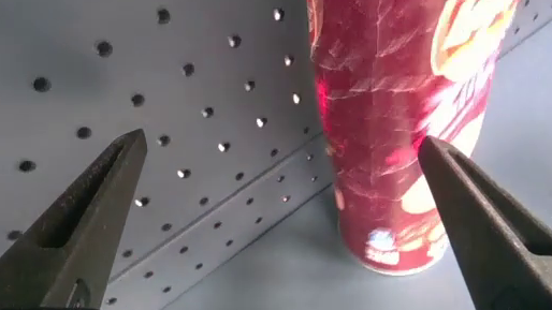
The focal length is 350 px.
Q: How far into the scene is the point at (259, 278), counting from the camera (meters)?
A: 0.224
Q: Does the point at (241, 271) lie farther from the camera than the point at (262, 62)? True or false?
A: True.
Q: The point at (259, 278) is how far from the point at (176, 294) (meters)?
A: 0.054
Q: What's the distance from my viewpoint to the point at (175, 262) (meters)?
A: 0.204
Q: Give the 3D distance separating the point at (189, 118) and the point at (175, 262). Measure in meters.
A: 0.095
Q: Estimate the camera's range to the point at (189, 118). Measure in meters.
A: 0.158
